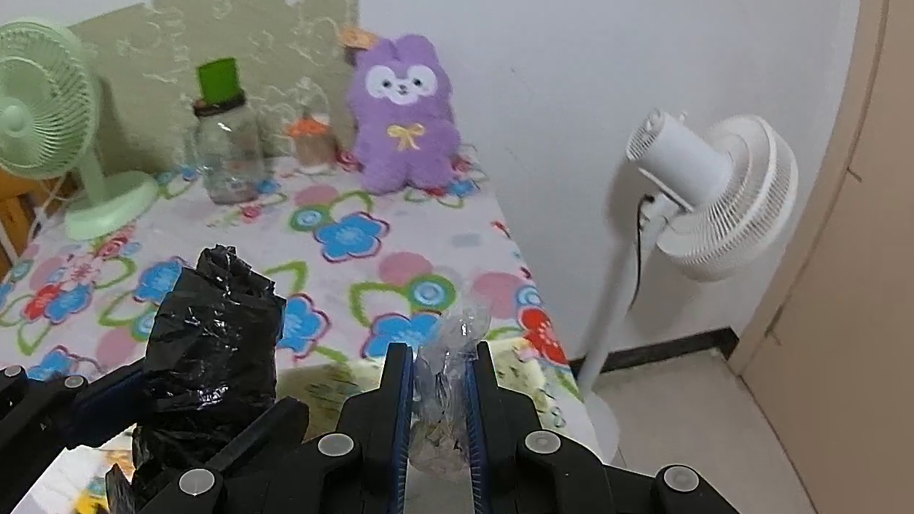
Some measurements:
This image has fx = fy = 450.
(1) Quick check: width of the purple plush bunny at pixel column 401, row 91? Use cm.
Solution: Approx. 12.5 centimeters
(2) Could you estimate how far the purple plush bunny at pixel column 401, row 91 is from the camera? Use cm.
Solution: Approx. 54.3 centimeters
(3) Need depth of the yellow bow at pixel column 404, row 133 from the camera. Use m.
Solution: Approx. 0.540 meters
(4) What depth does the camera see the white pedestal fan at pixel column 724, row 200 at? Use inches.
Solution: Approx. 22.0 inches
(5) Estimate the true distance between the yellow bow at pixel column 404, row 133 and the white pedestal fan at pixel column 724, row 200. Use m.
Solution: Approx. 0.468 meters
